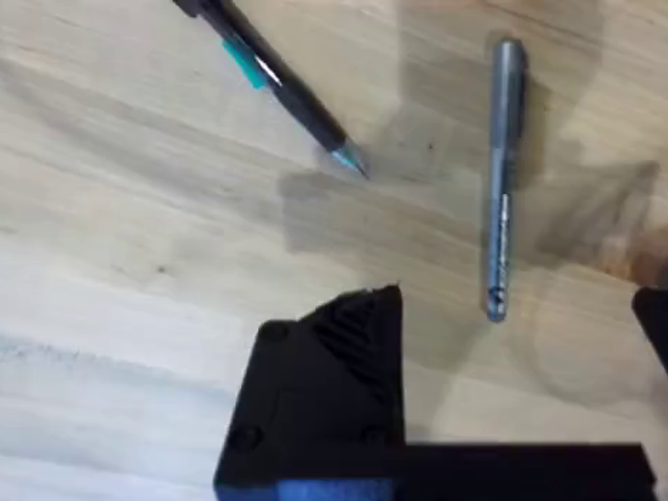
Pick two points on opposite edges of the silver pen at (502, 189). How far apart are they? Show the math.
Actual size ≈ 14.0 cm
Opposite edges: (496, 321), (511, 39)
Size in pixels = √((511 − 496)² + (321 − 39)²) = 282 px
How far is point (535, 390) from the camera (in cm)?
32.5
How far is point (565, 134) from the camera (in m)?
0.245
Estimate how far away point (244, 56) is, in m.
0.208
